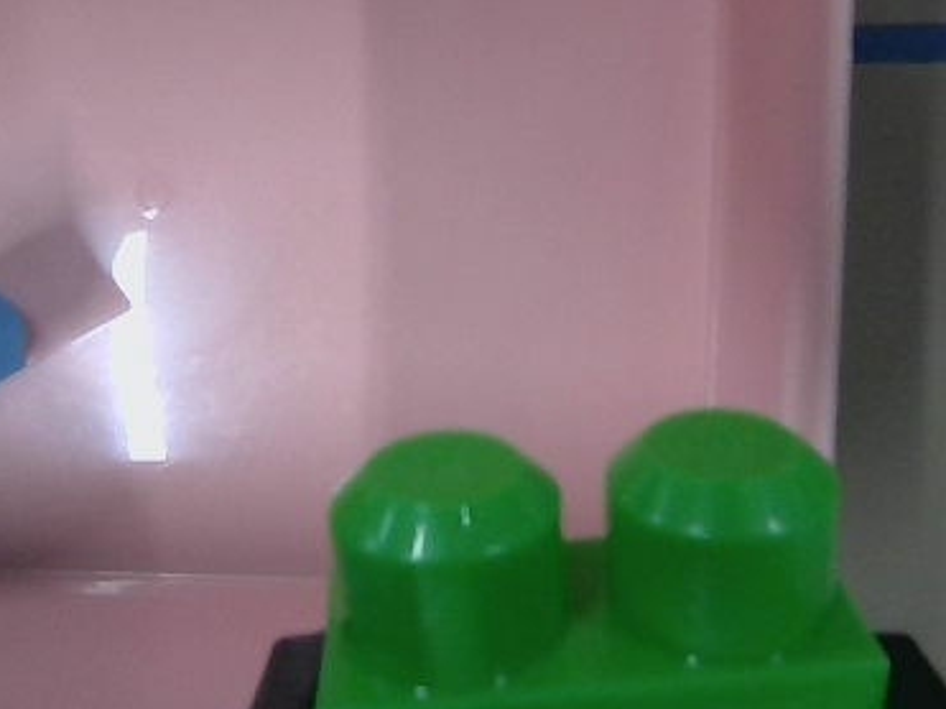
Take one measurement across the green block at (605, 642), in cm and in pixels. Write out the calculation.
Actual span: about 6.3 cm
Edges: (327, 642), (873, 642)
Apparent span = 873 - 327 = 546 px
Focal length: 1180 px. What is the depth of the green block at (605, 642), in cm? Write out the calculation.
Depth = focal length * actual span / apparent span = 1180 * 6.3 / 546 = 13.6 cm
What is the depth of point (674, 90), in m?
0.317
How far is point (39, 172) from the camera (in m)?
0.326
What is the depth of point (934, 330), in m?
0.326
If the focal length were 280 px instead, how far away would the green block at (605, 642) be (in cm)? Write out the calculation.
Depth = focal length * actual span / apparent span = 280 * 6.3 / 546 = 3.2 cm
